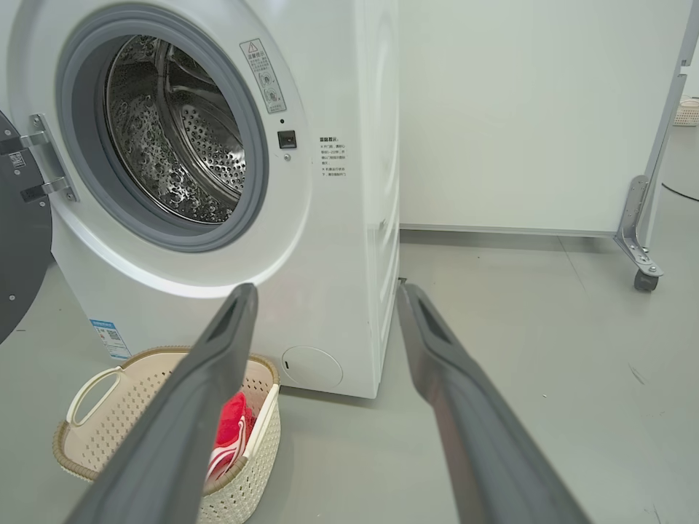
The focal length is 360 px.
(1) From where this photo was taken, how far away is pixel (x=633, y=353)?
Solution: 751 millimeters
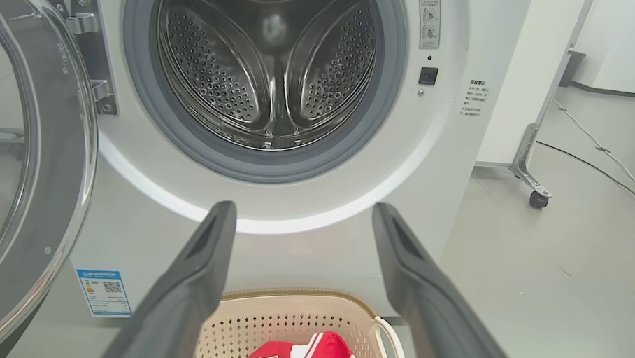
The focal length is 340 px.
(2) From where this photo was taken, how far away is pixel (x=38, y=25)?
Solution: 224 millimeters
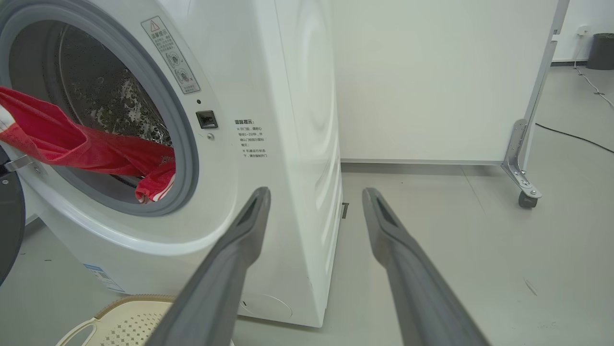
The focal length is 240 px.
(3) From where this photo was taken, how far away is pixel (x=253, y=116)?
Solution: 251 millimeters
